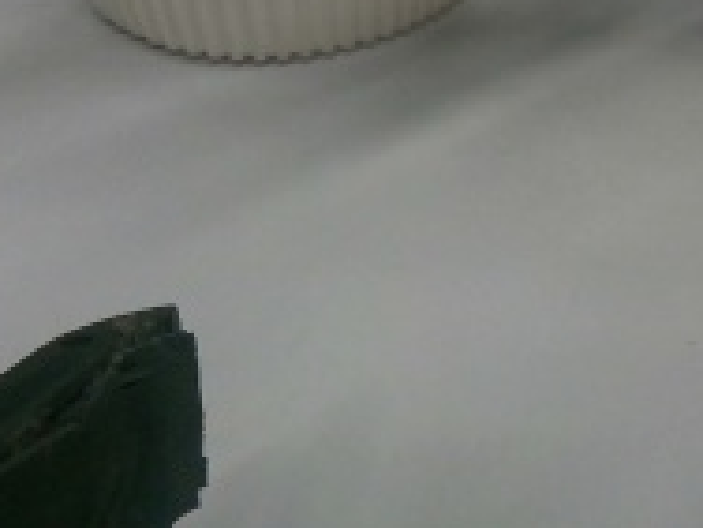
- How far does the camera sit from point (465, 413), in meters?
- Approx. 0.175 m.
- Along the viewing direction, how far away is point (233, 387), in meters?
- Approx. 0.185 m.
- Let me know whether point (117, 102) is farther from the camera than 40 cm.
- No.
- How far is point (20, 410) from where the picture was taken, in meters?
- Approx. 0.071 m.
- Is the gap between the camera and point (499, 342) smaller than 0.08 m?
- No.
